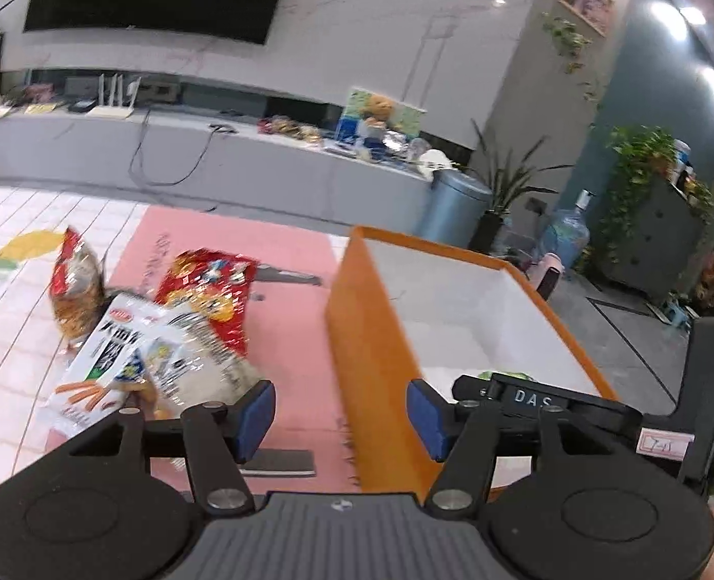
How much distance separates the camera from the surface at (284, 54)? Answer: 142.9 cm
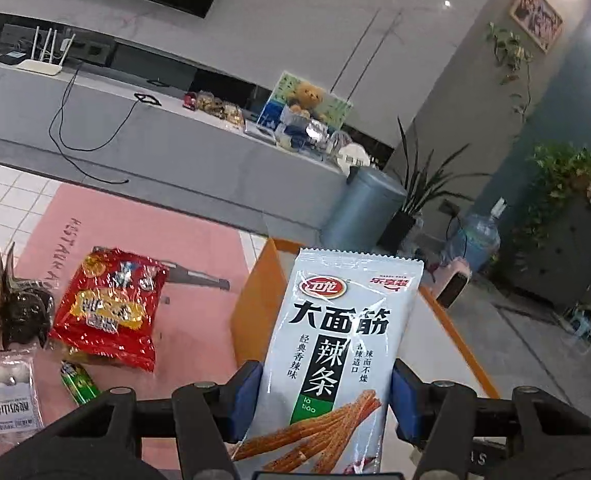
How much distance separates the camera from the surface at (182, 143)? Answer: 145.7 cm
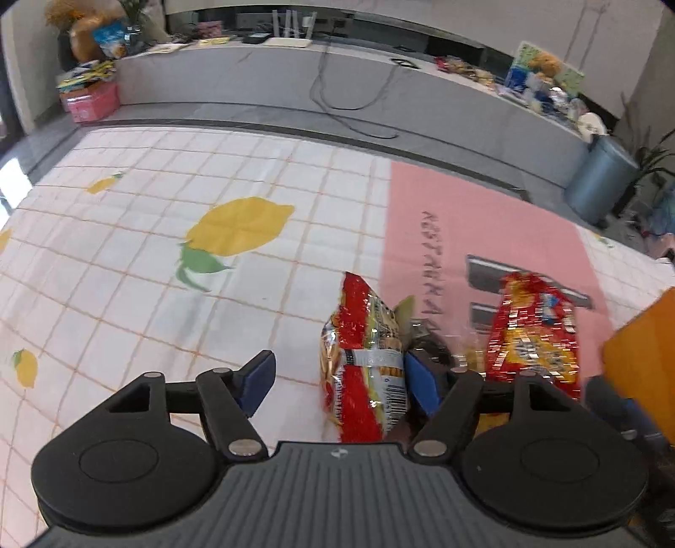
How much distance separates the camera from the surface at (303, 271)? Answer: 25.3 cm
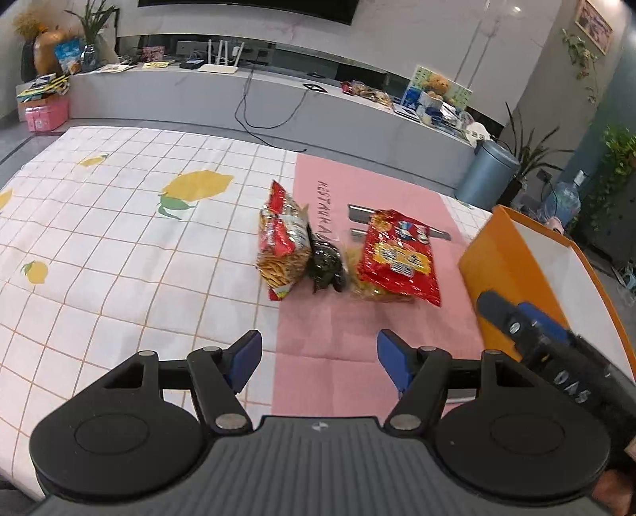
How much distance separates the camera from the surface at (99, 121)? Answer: 121.7 cm
